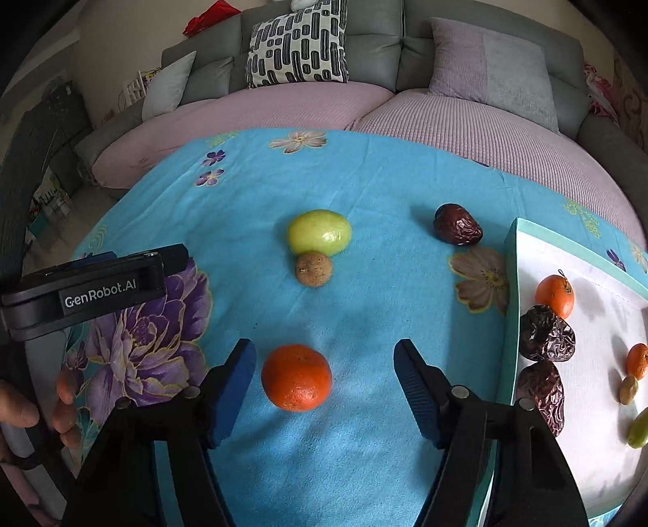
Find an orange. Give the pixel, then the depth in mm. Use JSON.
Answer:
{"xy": [297, 377], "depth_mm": 115}

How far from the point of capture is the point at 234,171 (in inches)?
11.58

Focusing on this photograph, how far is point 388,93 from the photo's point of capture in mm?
655

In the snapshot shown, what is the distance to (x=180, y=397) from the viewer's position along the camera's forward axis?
6.8cm

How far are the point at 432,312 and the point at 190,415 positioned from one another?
0.496 ft

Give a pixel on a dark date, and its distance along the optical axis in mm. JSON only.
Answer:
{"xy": [457, 230], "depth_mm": 175}

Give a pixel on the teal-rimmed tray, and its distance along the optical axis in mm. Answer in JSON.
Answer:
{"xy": [511, 284], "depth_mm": 139}

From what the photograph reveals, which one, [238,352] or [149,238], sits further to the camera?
[149,238]

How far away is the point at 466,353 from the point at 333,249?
0.395 feet

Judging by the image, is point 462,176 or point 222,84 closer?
point 462,176

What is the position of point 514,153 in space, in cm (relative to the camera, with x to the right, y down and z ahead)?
(32.4, -21.0, 28.5)

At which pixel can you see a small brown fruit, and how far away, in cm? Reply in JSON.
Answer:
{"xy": [314, 268], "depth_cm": 16.8}

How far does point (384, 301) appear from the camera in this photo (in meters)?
0.166

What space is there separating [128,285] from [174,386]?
3.56 inches

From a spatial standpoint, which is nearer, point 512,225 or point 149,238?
point 512,225

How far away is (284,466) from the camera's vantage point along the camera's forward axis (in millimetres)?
109

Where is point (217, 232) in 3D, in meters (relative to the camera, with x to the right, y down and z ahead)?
(-0.104, -0.046, 0.228)

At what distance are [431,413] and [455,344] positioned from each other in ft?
0.286

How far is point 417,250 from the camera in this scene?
0.190 metres

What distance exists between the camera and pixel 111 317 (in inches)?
7.00

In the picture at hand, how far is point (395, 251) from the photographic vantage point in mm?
192
